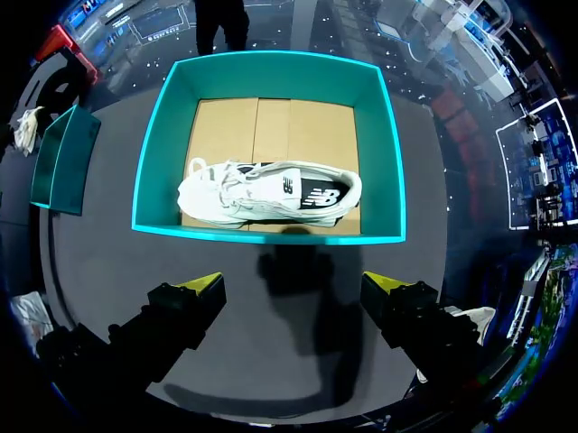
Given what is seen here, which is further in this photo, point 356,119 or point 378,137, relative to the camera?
point 356,119

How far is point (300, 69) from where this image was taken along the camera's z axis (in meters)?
0.277

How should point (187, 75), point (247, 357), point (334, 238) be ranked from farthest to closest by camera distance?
point (247, 357) → point (187, 75) → point (334, 238)

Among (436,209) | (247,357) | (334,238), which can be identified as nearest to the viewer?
(334,238)

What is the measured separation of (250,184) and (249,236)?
8.2 cm

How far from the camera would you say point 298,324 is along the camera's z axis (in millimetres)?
329

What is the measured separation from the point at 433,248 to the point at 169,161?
60.1cm

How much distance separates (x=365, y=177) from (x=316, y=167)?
0.129 m

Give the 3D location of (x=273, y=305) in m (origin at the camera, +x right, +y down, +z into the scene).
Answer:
(-0.038, 0.185, 0.330)

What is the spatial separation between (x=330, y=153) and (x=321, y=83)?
0.145 m

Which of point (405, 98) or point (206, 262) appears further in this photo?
point (405, 98)

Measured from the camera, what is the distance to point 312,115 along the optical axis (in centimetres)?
37.0

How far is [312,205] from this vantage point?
0.995 ft

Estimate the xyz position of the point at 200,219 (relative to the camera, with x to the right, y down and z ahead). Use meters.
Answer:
(-0.146, 0.018, 0.279)

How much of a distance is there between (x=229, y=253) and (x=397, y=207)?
291 mm

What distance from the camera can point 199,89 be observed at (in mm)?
315

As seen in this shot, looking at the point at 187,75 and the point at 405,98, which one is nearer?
the point at 187,75

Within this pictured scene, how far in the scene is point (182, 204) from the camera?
0.895 feet

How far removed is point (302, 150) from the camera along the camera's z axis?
0.361m

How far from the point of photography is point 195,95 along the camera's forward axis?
33.0 cm

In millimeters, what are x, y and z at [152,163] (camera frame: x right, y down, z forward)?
(-213, -68, 228)

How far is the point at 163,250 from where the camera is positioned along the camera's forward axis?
32.3 cm

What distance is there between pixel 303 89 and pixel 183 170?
11.57 inches
